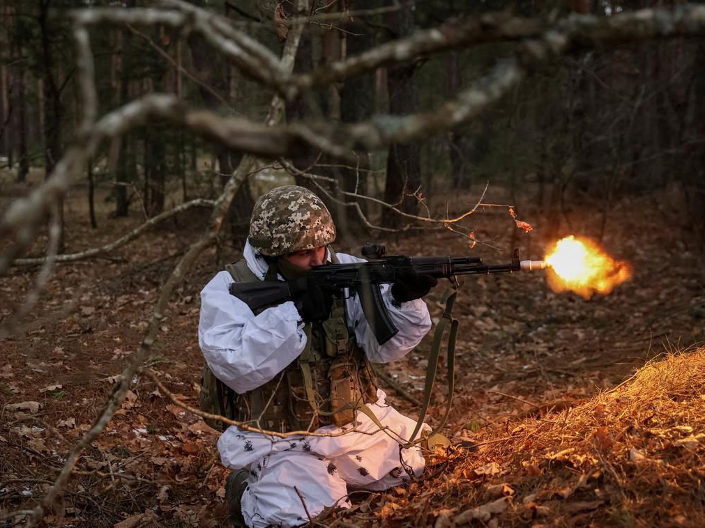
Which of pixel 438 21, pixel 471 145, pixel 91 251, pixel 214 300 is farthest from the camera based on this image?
pixel 471 145

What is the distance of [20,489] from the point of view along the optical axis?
4501 mm

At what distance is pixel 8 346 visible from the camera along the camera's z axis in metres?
6.94

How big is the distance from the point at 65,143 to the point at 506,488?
13115 mm

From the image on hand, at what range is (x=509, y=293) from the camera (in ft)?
34.7

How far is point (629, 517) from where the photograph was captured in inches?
115

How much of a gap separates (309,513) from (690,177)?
1140 cm

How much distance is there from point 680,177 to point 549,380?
7.75 metres

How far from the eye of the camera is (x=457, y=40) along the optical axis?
199 centimetres

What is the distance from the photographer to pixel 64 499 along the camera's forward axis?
4.45 meters

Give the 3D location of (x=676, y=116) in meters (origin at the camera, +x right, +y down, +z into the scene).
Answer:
(7.29, -3.32, 14.85)

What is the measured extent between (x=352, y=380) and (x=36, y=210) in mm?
3205

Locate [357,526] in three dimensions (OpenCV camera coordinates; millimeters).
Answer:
(27, 1479, 3684)

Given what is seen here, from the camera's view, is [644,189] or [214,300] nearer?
[214,300]

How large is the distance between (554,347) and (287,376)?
193 inches

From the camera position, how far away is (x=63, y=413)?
5.55m

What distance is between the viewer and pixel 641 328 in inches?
332

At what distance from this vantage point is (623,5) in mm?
16546

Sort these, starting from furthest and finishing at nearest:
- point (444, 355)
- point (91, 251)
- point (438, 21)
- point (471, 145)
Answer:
point (471, 145)
point (438, 21)
point (444, 355)
point (91, 251)

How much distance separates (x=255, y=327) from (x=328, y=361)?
0.66 metres

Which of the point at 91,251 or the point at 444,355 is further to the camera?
the point at 444,355

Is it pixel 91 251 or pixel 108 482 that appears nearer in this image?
pixel 91 251

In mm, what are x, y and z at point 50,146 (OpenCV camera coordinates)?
(-6130, -2385, 13224)
